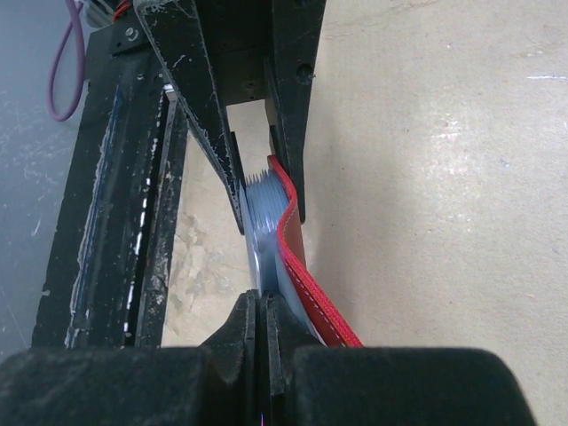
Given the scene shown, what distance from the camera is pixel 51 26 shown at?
0.49m

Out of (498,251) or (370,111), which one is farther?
(370,111)

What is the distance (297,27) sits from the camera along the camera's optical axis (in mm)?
154

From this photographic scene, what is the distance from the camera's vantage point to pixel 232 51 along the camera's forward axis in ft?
0.60

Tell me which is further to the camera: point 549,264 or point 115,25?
point 115,25

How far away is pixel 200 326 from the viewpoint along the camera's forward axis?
0.28 metres

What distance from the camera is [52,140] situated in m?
0.41

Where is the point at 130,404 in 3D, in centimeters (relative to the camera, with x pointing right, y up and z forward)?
(-1.3, -1.6, 3.1)

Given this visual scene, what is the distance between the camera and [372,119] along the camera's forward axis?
27.0 cm

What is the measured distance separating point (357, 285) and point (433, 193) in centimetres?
7.3

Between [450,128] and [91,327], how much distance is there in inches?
12.48

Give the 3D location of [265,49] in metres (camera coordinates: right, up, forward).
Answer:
(-0.009, 0.079, 0.185)

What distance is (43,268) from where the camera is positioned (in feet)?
1.19

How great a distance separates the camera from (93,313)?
323mm

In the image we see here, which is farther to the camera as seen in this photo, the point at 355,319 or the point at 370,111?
the point at 370,111

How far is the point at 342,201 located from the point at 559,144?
4.96 inches

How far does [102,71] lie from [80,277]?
22.7 centimetres
